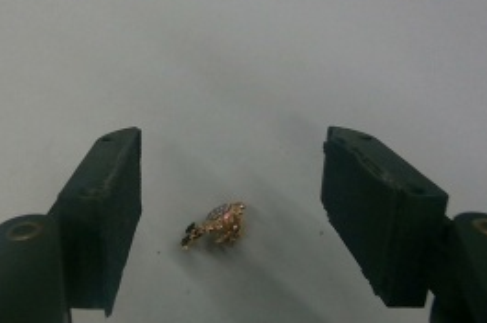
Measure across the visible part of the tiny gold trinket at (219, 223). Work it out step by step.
Real size ≈ 1.6 cm
Edges: (187, 225), (240, 223)
Apparent size = √((240 − 187)² + (225 − 223)²) = 53 px
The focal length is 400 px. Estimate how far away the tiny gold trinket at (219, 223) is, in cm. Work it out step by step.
Depth = focal length × real size ÷ apparent size = 400 × 1.6 ÷ 53 = 12.1 cm
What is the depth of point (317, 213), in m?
0.12
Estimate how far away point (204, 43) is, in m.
0.15
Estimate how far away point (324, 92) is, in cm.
14.0
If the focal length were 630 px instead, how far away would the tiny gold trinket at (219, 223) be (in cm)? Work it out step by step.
Depth = focal length × real size ÷ apparent size = 630 × 1.6 ÷ 53 = 19.0 cm
